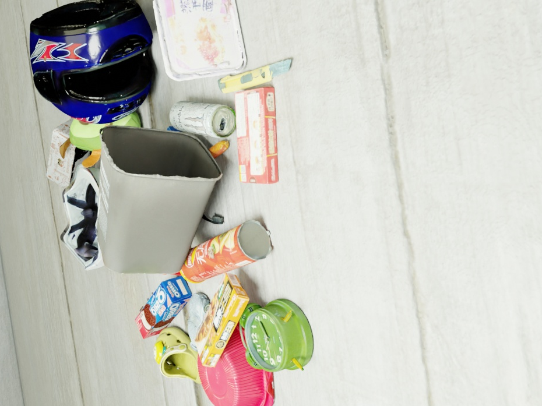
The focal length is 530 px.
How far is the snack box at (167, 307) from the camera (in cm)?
121.6
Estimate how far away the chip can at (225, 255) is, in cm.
96.4
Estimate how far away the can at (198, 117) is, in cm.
97.5
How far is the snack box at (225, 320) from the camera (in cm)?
94.0
